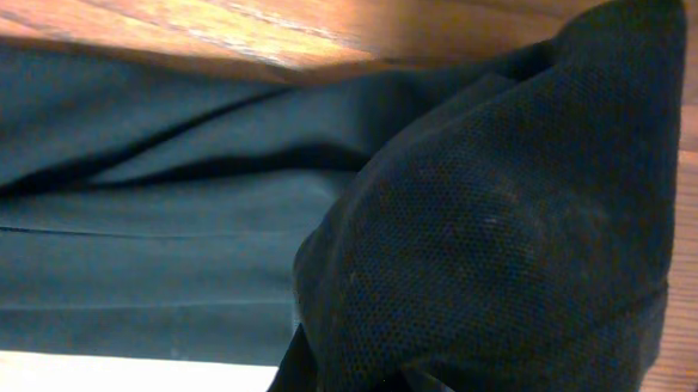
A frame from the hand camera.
[INFO] the surface at (166, 365) vs the surface at (194, 218) depth delta: 34 mm
[INFO] camera-to-surface at (195, 201) distance: 172 mm
[INFO] camera-to-surface at (92, 252) distance: 183 mm
[INFO] the surface at (8, 287) / the surface at (236, 277) distance: 113 mm
